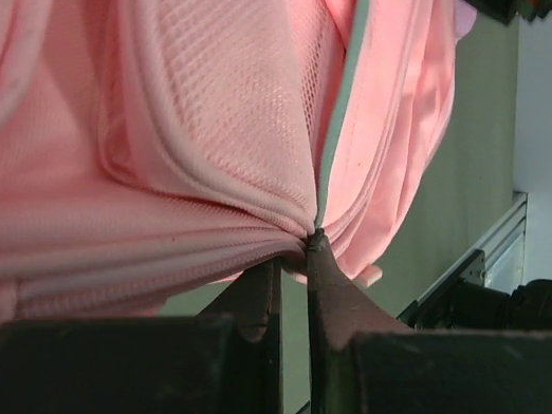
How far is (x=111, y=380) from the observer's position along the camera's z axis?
0.033 m

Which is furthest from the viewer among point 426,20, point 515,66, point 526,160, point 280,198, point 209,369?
point 526,160

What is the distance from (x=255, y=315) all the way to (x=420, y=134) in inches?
6.57

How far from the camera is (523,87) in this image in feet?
2.068

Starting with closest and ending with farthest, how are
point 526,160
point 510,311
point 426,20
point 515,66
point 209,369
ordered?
point 209,369
point 426,20
point 510,311
point 515,66
point 526,160

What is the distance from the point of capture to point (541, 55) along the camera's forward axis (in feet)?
1.966

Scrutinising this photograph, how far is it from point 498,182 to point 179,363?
2.181ft

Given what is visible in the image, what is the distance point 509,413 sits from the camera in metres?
0.029

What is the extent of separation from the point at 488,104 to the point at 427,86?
37.1cm

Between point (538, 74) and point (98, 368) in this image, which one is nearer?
point (98, 368)

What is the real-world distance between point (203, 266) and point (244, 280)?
13 millimetres

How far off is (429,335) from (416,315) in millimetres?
466

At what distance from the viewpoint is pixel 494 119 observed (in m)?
0.550

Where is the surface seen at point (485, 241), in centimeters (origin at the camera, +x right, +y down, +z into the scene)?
(31.2, 5.1, 60.0)

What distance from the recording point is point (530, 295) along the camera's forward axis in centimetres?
44.2

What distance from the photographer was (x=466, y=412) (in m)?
0.030

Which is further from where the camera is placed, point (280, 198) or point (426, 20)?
point (426, 20)

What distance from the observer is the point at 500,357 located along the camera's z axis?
32 millimetres

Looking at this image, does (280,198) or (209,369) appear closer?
(209,369)

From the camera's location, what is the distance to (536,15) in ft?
0.737

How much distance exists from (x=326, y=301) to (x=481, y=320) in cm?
46.6

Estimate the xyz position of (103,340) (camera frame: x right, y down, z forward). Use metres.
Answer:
(-0.014, 0.011, 0.035)

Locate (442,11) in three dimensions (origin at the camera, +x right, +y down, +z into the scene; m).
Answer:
(0.091, -0.107, 0.216)
